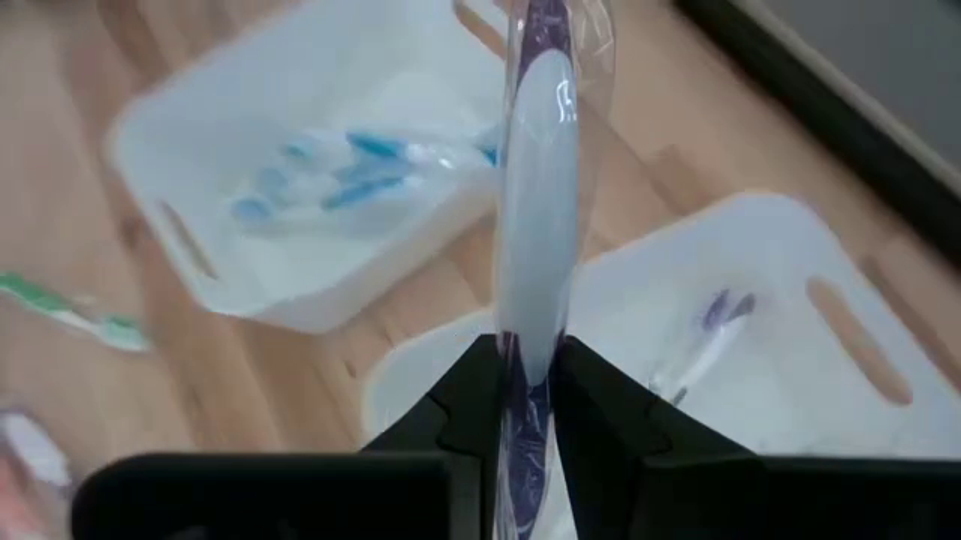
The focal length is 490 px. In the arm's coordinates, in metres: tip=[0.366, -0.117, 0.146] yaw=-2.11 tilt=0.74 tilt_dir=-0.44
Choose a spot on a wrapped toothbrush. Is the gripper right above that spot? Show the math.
Wrapped toothbrush: at (536, 225)
Where the gripper would land: (528, 354)
Gap right in the image ≈ 0.002 m
Gap up in the image ≈ 0.023 m
Image right, in the arm's axes = (cos(yaw), sin(yaw)) = (cos(-2.11), sin(-2.11)) = (-0.513, -0.858)
Image up, in the arm's axes = (-sin(yaw), cos(yaw)) = (0.858, -0.513)
Move = gap right × image right + gap up × image up = 0.002 × (-0.513, -0.858) + 0.023 × (0.858, -0.513) = (0.019, -0.014) m
New position = tip + move = (0.366, -0.117) + (0.019, -0.014) = (0.385, -0.131) m
Distance to move = √(0.019² + (-0.014)²) = 0.024 m
Lined up (within 0.02 m)? 0.024 ≥ 0.02, so no
